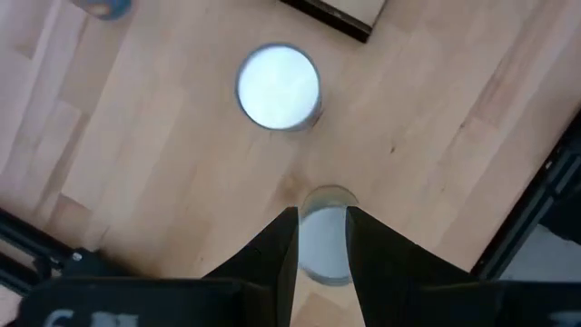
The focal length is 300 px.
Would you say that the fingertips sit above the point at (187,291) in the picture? yes
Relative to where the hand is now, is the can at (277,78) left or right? left
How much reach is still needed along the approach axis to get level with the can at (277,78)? approx. 5.4 inches
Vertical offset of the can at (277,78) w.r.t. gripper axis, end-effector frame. 1.7 inches up
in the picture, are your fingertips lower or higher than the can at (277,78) lower
